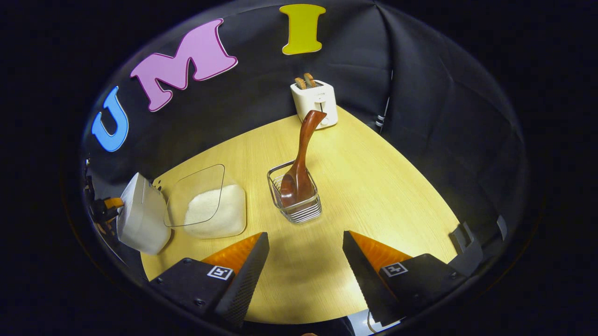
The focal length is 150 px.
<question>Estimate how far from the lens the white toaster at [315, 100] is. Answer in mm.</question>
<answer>419 millimetres</answer>
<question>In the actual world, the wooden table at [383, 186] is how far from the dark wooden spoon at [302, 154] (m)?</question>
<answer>0.22 metres</answer>
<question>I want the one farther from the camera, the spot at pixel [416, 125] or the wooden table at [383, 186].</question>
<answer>the spot at pixel [416, 125]</answer>
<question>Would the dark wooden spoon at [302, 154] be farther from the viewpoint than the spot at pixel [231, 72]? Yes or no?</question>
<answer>no</answer>
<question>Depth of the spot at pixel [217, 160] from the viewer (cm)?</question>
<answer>54 centimetres</answer>
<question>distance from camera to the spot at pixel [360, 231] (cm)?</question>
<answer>25 centimetres</answer>
